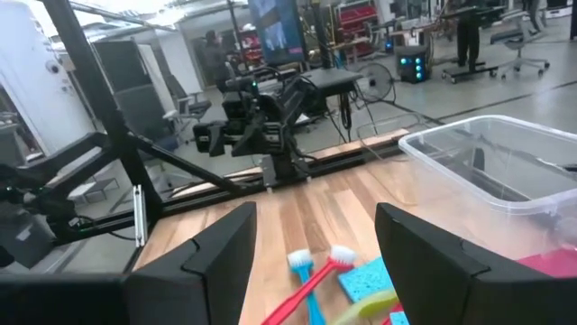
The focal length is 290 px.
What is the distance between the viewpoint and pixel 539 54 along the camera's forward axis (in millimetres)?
3624

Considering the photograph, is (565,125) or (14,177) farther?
(565,125)

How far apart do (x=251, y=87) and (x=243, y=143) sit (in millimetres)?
121

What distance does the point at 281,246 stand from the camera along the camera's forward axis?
0.557 m

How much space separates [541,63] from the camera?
129.39 inches

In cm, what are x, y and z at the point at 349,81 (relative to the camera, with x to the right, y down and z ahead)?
(27.2, -36.4, 129.7)

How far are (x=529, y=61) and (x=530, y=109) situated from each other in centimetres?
129.8

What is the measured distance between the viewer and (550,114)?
230.3cm

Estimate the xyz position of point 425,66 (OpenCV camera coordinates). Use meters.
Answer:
(1.903, -1.340, 3.995)

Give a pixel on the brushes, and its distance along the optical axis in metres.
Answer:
(302, 269), 0.466 metres

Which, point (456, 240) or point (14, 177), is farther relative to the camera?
point (14, 177)

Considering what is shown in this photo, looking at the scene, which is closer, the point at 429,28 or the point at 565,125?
the point at 565,125

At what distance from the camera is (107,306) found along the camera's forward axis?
3.5 centimetres

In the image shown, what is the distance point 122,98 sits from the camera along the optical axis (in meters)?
2.875

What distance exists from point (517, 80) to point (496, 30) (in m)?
1.630

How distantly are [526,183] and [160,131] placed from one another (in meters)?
3.084

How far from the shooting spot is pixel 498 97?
2807 millimetres

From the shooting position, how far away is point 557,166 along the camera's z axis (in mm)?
397
